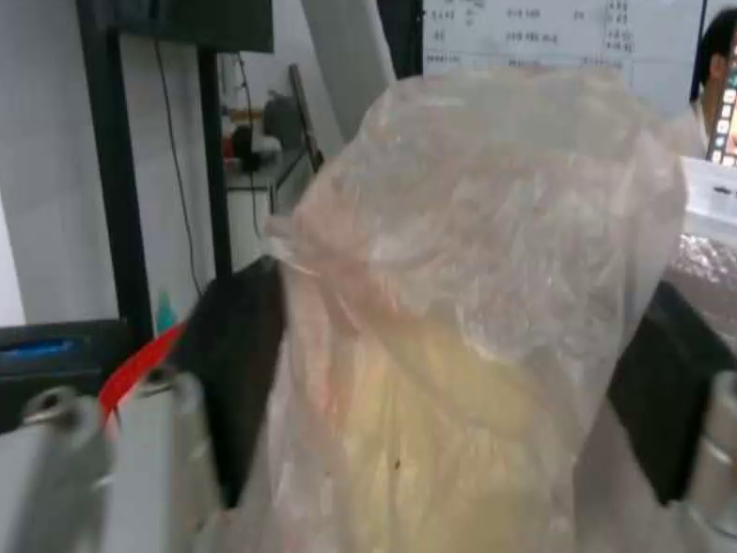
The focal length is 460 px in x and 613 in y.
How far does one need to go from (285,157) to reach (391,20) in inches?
41.85

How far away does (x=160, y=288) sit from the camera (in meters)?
1.181

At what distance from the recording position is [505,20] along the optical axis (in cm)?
256.9

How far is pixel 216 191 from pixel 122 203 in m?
0.583

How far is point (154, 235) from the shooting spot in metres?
1.146

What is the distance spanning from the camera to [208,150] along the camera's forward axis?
1.364 meters

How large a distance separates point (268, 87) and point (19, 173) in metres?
2.258

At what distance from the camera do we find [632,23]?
255.6cm

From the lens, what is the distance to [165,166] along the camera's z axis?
1198 mm

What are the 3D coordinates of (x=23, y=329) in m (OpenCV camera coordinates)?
(-0.501, 0.058, 0.697)

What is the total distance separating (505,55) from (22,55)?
7.909 feet

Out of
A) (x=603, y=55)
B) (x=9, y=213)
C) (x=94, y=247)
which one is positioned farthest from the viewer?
(x=603, y=55)

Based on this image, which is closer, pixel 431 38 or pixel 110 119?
pixel 110 119

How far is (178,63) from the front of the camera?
4.071ft

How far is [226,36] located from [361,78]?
62.4cm

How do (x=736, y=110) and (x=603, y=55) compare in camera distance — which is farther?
(x=603, y=55)

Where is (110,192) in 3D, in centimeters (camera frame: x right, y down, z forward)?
(-44.2, -10.9, 81.1)

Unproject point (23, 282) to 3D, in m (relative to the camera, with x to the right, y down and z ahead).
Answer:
(-0.529, 0.007, 0.736)

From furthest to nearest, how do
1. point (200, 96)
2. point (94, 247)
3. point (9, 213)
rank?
point (200, 96) → point (94, 247) → point (9, 213)

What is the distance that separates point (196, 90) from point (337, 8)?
54.6 centimetres

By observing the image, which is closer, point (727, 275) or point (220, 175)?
point (727, 275)

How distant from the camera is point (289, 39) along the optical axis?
2814mm

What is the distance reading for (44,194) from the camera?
0.769 m
